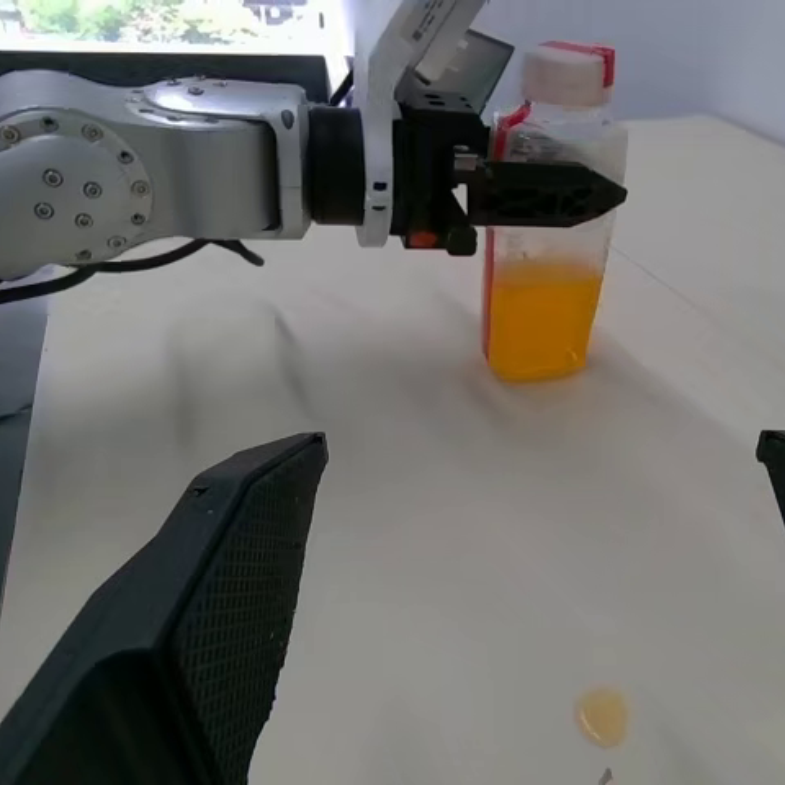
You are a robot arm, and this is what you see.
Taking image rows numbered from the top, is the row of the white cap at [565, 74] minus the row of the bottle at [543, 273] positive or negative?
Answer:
negative
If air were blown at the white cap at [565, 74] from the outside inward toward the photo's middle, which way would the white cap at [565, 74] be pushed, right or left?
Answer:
left
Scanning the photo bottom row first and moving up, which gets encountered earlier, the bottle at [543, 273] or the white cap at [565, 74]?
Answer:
the bottle
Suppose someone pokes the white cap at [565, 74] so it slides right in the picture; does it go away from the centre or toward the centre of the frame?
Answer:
away from the centre
